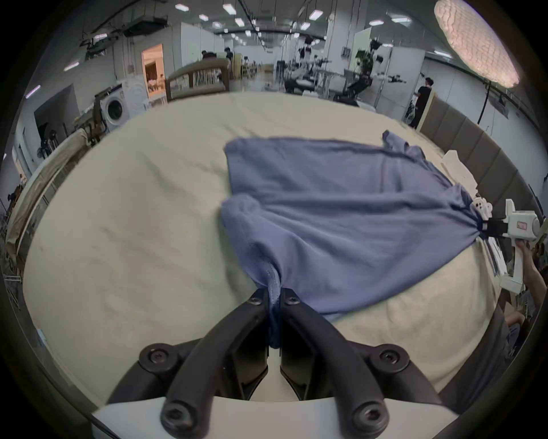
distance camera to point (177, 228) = 17.1 cm
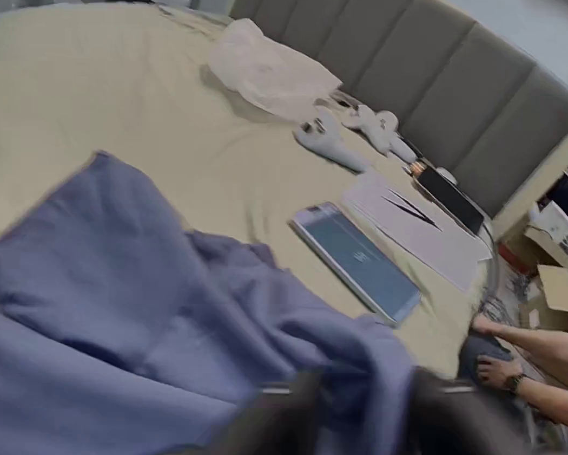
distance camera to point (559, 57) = 403.1 cm
